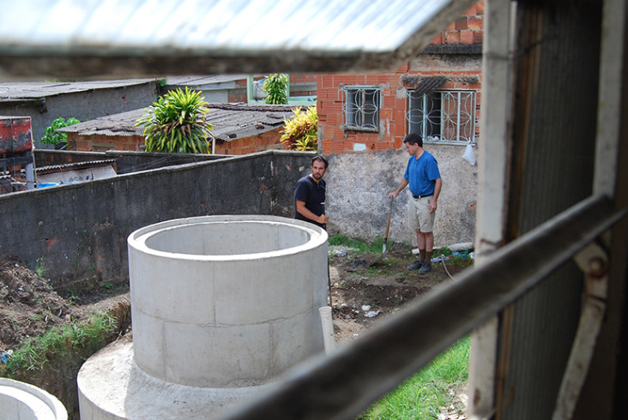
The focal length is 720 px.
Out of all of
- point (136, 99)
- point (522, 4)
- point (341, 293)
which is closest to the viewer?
point (522, 4)

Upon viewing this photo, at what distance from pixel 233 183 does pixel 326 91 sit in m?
2.29

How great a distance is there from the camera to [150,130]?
52.2 ft

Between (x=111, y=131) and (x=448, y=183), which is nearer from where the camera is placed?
(x=448, y=183)

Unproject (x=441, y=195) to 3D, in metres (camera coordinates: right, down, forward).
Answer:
(1.82, -0.22, 10.38)

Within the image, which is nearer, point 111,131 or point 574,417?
point 574,417

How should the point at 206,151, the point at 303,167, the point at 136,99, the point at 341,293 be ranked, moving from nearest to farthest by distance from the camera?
1. the point at 341,293
2. the point at 303,167
3. the point at 206,151
4. the point at 136,99

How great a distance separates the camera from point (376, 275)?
32.5ft

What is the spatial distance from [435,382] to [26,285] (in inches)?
197

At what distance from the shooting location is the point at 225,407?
6407 mm

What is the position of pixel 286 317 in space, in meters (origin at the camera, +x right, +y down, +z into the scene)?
(-0.26, 1.02, 6.79)

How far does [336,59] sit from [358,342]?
3.21 feet

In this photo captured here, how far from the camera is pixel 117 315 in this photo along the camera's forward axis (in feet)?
29.2

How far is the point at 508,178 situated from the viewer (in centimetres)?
192

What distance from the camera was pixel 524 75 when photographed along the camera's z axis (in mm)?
1903

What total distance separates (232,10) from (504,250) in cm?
78

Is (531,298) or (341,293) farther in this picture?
(341,293)

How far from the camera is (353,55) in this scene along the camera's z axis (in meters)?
1.95

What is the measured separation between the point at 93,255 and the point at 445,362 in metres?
5.25

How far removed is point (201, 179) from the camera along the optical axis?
11629 millimetres

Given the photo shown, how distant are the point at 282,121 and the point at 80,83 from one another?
9448mm

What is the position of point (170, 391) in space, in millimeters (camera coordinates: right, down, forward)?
(-1350, 1703, 6716)

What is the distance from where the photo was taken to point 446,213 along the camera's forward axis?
34.2ft
